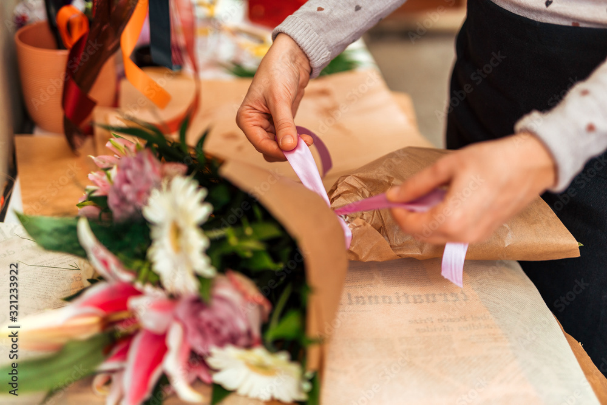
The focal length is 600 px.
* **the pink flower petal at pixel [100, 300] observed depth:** 0.495 m
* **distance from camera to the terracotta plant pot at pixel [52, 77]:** 0.877 m
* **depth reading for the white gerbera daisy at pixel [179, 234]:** 0.466 m
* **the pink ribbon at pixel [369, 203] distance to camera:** 0.561 m
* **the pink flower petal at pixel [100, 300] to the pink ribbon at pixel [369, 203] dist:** 0.250 m
